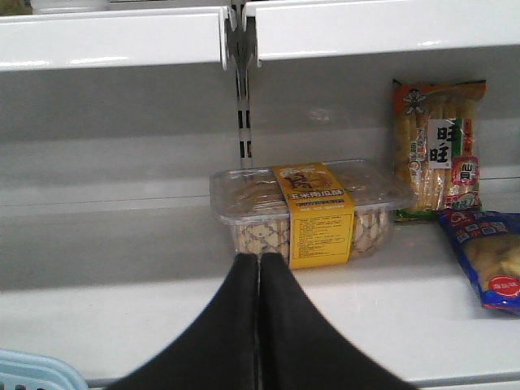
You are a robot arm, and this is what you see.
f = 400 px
### Given the gripper's current pointing direction, how far ahead of the fingertips is the basket?
Looks like 5.9 inches.

### Sideways and up-down adjustment to point the claw at the basket?
Adjust 7.5 inches to the left and 7.5 inches down.

